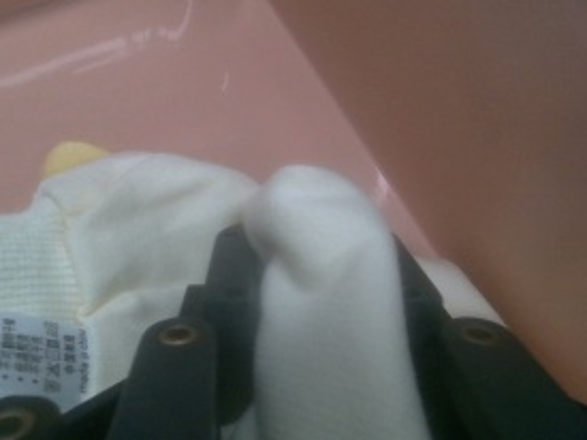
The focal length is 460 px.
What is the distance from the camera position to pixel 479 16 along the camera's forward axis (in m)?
0.101

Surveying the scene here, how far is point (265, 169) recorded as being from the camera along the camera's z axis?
14.7cm

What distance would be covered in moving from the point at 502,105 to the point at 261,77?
0.261ft

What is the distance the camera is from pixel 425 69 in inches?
4.70

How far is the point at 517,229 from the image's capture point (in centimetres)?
11.7

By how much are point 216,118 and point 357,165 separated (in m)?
0.048

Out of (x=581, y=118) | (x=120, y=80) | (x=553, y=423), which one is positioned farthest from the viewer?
(x=120, y=80)

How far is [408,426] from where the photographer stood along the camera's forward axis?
0.067m

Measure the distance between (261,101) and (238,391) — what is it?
105mm

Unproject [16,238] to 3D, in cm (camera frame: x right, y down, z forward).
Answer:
(-6.2, 0.4, 9.8)

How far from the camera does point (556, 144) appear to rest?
0.099 m

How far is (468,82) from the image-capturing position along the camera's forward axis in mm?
110

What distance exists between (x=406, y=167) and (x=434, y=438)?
88mm

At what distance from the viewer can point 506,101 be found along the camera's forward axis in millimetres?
104

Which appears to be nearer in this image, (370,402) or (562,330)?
(370,402)

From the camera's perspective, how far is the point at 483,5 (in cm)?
9.9

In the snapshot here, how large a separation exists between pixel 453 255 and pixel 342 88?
0.203 ft

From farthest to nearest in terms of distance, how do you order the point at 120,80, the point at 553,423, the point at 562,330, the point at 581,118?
the point at 120,80, the point at 562,330, the point at 581,118, the point at 553,423

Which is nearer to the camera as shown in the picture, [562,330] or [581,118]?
[581,118]

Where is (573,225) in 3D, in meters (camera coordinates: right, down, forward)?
(0.060, 0.001, 0.103)

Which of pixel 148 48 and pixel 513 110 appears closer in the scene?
pixel 513 110

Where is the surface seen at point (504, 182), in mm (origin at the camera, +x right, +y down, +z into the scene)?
(50, -9, 114)

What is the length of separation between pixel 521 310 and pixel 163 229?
0.313 feet
